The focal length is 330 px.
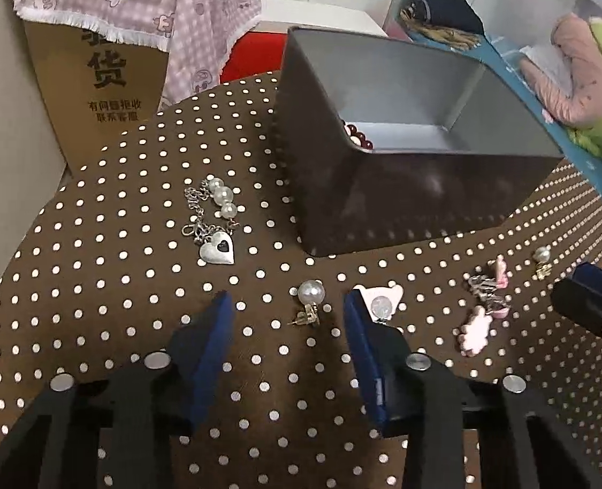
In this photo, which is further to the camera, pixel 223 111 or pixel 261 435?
pixel 223 111

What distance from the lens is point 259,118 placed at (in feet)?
0.652

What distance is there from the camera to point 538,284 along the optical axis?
0.176 metres

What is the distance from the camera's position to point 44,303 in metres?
0.114

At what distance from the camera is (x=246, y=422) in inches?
4.45

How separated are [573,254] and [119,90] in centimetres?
90.3

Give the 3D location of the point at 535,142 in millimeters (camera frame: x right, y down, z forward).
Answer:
(141, -57, 155)

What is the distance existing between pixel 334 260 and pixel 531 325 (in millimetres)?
129

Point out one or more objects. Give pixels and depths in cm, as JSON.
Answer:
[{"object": "dark metal box", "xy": [403, 200], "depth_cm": 12.9}, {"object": "round table", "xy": [87, 285], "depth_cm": 12.4}, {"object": "heart charm", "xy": [216, 251], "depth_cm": 14.4}, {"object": "pearl earring", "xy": [309, 298], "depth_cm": 13.7}]

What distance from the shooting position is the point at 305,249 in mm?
156

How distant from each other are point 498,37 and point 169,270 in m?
1.927

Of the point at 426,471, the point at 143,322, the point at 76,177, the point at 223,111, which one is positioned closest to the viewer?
the point at 426,471

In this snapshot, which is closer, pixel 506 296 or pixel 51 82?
pixel 506 296

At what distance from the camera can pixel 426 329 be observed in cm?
14.7

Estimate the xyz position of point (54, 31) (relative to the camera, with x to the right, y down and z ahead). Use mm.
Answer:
(-558, -468, 472)

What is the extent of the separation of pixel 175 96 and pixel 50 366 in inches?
22.64

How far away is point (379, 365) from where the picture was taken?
0.080 metres

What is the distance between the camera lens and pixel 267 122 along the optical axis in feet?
0.650
